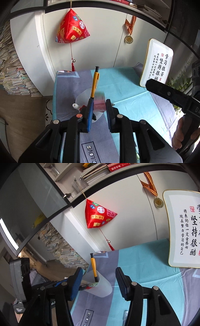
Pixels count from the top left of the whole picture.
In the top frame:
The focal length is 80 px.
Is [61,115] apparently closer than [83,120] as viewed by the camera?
No

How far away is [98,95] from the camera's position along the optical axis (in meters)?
0.125

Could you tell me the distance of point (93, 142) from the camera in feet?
0.595

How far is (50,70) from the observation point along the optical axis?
1.621ft

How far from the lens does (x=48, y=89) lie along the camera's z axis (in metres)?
0.618

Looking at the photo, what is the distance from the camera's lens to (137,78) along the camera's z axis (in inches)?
15.01

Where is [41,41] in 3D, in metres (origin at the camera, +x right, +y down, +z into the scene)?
(-0.361, -0.243, 0.315)

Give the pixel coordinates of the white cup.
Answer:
[82,99]

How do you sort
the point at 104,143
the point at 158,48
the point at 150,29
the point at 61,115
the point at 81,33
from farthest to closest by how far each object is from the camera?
the point at 150,29 → the point at 81,33 → the point at 158,48 → the point at 61,115 → the point at 104,143

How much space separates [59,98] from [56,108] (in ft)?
0.137

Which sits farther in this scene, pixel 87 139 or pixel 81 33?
pixel 81 33

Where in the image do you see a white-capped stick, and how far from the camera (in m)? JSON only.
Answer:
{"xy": [75, 106], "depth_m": 0.120}

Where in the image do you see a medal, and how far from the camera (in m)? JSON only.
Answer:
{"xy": [128, 39], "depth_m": 0.477}

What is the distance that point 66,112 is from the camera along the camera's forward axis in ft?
0.760

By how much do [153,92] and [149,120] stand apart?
240 millimetres

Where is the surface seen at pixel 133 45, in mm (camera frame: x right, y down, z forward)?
(269, -296, 543)

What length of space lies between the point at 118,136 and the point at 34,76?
69.0cm

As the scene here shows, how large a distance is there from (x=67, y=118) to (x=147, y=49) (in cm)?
42.0

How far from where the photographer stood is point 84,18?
0.321 m

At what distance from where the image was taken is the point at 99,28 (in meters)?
0.391
